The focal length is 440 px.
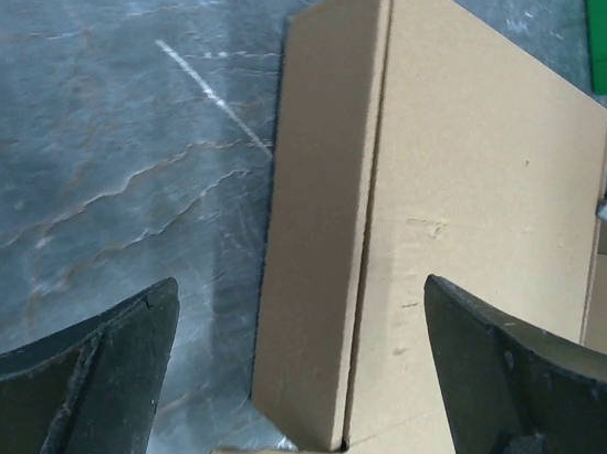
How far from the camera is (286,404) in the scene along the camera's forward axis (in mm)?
185

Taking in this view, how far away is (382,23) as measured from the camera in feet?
0.507

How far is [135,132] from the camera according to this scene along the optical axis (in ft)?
0.546

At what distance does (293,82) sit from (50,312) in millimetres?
135

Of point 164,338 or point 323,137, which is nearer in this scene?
point 164,338

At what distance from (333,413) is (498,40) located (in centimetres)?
18.2

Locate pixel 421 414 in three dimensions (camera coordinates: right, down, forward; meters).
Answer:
(0.054, 0.085, 0.194)

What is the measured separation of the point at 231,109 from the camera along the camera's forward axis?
19.1 centimetres

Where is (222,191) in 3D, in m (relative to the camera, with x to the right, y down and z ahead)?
(-0.036, -0.016, 0.192)

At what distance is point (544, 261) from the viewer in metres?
0.263

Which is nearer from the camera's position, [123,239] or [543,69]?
[123,239]

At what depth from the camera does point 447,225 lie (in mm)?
192

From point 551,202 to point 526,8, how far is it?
0.595ft

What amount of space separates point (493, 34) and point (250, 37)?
11.2 centimetres

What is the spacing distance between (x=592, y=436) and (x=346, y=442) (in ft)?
0.388

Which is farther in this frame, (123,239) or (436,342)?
(123,239)

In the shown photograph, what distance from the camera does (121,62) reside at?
0.528ft

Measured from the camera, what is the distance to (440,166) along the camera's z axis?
7.23 inches

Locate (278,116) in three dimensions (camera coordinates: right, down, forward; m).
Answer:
(-0.012, -0.052, 0.206)

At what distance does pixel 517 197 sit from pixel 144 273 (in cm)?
19.2

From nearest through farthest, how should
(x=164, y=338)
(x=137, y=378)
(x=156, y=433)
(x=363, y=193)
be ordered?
(x=137, y=378) → (x=164, y=338) → (x=363, y=193) → (x=156, y=433)

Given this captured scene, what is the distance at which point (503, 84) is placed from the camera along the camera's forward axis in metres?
0.210

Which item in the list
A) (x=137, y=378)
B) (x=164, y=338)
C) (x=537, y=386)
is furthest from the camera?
(x=164, y=338)
